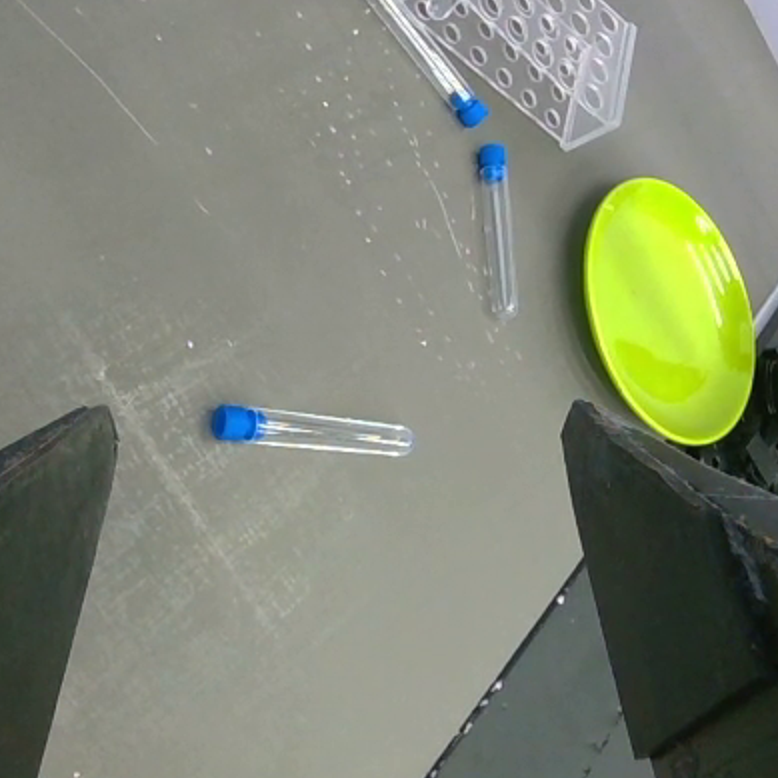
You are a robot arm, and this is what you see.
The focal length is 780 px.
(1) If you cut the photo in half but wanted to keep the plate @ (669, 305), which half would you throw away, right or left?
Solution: Left.
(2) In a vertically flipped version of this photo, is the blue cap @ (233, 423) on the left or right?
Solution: Left.
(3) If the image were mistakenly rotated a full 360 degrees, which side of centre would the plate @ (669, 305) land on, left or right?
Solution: Right.
